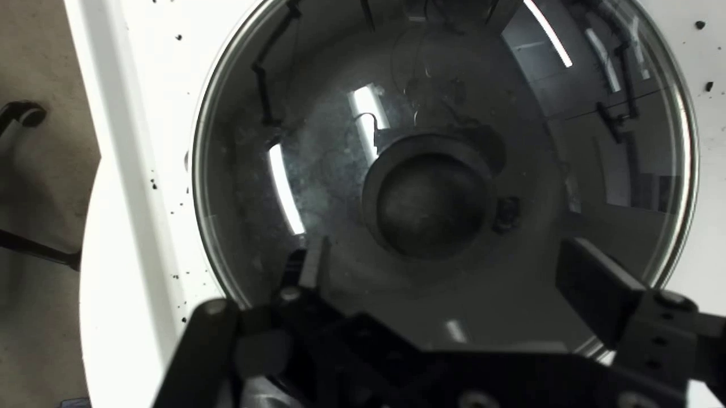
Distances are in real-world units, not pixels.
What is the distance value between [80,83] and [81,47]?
1.019 metres

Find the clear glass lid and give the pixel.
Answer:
(340, 272)

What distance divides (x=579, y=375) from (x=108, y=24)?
39.9 centimetres

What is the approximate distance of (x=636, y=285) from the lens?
0.126 metres

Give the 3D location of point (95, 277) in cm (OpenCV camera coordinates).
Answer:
(-24.7, 6.6, 38.3)

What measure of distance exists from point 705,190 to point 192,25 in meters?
0.413

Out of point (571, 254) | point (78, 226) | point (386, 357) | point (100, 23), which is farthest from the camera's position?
point (78, 226)

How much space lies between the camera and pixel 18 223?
4.069ft

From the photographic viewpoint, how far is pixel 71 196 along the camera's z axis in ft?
3.956

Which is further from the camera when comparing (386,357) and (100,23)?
(100,23)

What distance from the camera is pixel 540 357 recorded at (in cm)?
9.6

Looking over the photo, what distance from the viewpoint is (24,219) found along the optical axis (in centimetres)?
123.5

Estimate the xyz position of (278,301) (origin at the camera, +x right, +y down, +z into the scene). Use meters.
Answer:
(-0.023, 0.026, 0.114)

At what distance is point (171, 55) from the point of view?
0.346 m

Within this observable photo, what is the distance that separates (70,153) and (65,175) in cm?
6.6

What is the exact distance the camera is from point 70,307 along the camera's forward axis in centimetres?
127.3

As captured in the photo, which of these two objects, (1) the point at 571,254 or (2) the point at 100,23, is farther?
(2) the point at 100,23

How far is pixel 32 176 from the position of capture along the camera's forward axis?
1.207 meters
